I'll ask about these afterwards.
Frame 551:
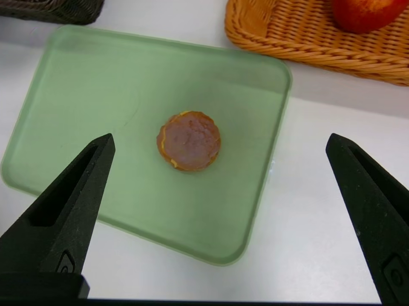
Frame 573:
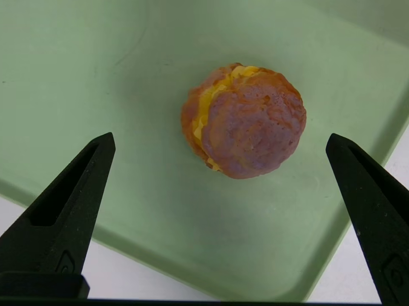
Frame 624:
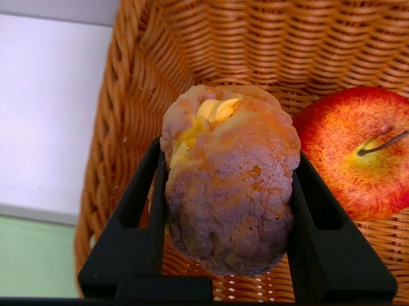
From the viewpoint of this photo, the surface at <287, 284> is 6.6in away.
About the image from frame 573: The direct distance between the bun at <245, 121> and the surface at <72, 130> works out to 5.8in.
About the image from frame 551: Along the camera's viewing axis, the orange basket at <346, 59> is 10.4in out.
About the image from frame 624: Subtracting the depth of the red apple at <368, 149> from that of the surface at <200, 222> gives -1.9in.
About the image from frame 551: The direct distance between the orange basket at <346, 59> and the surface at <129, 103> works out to 11.0in.
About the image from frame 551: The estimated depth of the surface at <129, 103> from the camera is 15.7in.
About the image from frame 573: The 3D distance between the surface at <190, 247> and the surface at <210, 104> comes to 4.9in.
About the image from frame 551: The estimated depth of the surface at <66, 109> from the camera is 16.4in.
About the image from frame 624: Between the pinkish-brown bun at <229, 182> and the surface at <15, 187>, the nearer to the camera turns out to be the pinkish-brown bun at <229, 182>.
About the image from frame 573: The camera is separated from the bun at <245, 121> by 6.1in.
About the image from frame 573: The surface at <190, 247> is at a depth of 8.9in.
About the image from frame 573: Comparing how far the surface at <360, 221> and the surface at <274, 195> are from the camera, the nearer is the surface at <360, 221>.
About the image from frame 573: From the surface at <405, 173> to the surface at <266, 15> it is 6.1in.
